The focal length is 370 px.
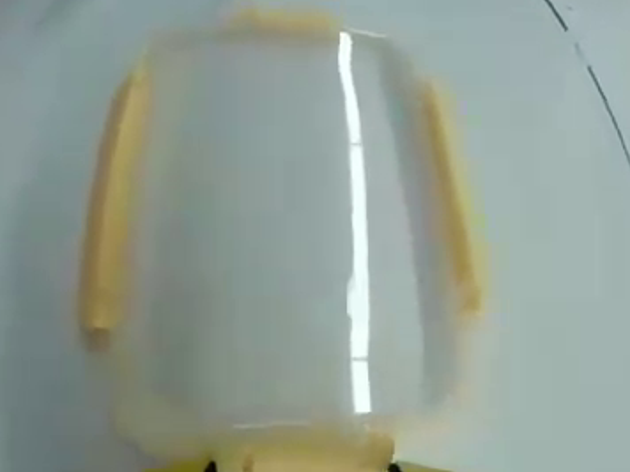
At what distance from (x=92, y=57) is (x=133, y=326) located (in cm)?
17.1

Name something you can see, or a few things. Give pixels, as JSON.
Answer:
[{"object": "clear lidded storage box", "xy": [284, 228]}]

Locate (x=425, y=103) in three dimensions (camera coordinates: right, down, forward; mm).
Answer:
(63, -79, 202)

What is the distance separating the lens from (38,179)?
0.15 metres

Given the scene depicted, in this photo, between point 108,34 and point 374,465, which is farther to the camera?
point 108,34

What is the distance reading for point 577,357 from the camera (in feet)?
0.55

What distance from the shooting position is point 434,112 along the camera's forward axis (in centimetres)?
20.1

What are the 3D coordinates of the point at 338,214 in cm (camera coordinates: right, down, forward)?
(1.1, -1.0, 16.9)

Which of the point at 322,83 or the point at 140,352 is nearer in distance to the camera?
the point at 140,352

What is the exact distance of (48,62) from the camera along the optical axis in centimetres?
18.1

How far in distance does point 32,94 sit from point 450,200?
0.25 metres

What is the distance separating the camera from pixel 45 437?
0.11 m

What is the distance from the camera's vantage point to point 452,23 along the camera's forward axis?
0.24 metres

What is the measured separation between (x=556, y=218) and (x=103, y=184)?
0.812 feet

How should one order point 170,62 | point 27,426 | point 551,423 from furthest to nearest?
point 170,62 > point 551,423 > point 27,426

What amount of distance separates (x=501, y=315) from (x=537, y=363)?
34mm

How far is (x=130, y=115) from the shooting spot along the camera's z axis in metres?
0.17

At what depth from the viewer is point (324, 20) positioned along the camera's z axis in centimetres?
21.7
